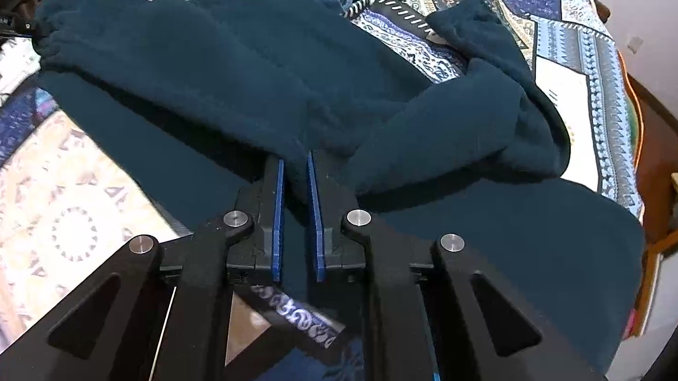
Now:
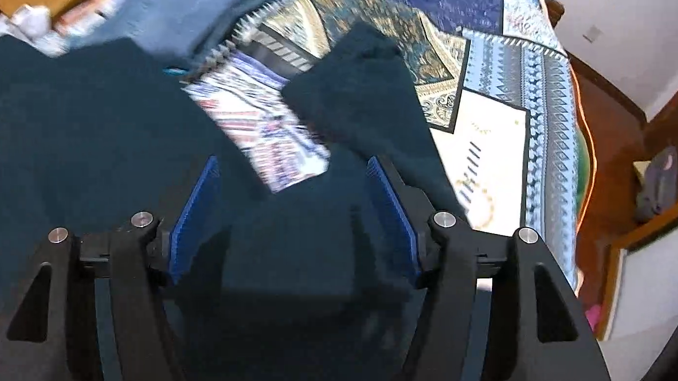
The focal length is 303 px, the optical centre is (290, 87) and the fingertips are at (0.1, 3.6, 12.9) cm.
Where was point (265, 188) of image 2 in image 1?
[428, 80]
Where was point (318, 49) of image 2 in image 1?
[429, 13]
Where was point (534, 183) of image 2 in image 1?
[598, 125]
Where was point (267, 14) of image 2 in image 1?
out of view
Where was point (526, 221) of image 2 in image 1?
[597, 149]
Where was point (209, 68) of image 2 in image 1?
[353, 16]
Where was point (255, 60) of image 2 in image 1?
[383, 16]
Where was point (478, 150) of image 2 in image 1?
[555, 95]
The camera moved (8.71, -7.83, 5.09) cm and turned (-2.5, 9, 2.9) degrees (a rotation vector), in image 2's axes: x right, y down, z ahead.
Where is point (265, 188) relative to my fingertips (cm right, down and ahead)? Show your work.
Same point in image 1: (428, 80)
Lens distortion: small
Without the rotation = (428, 80) rotated by (2.5, -9, -2.9) degrees = (373, 62)
Shift in y = 62 - 188 = -126 px
Pixels from centre = 62 - 87 = -25 px
Depth = (focal length * move down - pixels from centre * move ahead) / shift = (303 * (-7.83) - (-25) * 5.09) / (-126) = (-2372.49 - (-127.25)) / (-126) = -2245.24 / (-126) = 17.8 cm
Right of the camera ≈ -1.5 cm
Down from the camera ≈ 6.2 cm
Offset = (right, down, depth) - fingertips = (-1.5, 6.2, 17.8) - (0.1, 3.6, 12.9) = (-1.6, 2.6, 4.9) cm
Between the fingers? no
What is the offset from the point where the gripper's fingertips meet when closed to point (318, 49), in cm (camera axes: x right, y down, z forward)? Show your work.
Same point in image 1: (429, 13)
Lens distortion: too large to triangulate
Depth ≈ 32.1 cm
Right of the camera = (x - centre x) * depth / focal length = (318 - 290) * 32.1 / 303 = 3.0 cm
Down from the camera = (y - centre y) * depth / focal length = (49 - 87) * 32.1 / 303 = -4.0 cm
Offset = (right, down, depth) - fingertips = (3.0, -4.0, 32.1) - (0.1, 3.6, 12.9) = (2.9, -7.6, 19.2) cm
Between the fingers? no
